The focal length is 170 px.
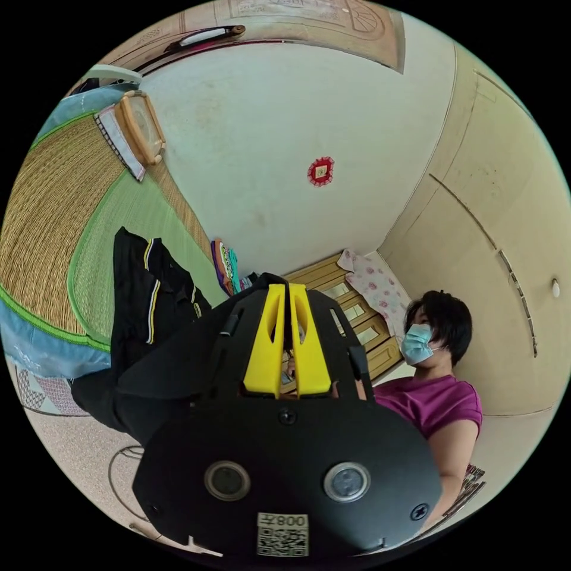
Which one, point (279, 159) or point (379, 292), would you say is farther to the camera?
point (379, 292)

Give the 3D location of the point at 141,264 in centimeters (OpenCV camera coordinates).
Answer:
(-50.1, -8.5, 43.3)

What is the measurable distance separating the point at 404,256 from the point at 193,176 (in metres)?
3.77

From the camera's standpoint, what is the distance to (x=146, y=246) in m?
0.48

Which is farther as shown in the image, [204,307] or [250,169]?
[250,169]

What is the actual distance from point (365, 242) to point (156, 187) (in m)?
3.42

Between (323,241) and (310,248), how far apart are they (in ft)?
0.75

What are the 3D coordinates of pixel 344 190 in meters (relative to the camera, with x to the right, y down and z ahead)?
(0.671, -1.185, 1.718)

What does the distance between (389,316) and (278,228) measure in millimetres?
2135

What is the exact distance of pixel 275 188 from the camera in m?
1.40

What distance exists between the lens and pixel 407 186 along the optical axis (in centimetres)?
204.5

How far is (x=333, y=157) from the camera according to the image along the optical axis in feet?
4.26

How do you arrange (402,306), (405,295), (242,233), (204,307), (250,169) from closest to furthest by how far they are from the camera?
(204,307) < (250,169) < (242,233) < (402,306) < (405,295)

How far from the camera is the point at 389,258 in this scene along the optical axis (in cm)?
338.9

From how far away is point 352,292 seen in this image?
8.815 feet

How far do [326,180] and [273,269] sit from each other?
148.2cm

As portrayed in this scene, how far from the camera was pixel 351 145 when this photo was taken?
1.22 meters

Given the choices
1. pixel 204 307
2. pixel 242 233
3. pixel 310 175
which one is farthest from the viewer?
pixel 242 233

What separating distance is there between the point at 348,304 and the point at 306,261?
1.01 m

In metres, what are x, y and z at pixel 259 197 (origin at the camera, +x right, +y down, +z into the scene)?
(-0.268, -0.870, 1.421)

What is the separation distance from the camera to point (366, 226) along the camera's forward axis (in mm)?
2615

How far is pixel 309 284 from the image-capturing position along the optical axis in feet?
8.82

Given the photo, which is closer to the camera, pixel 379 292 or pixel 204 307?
pixel 204 307
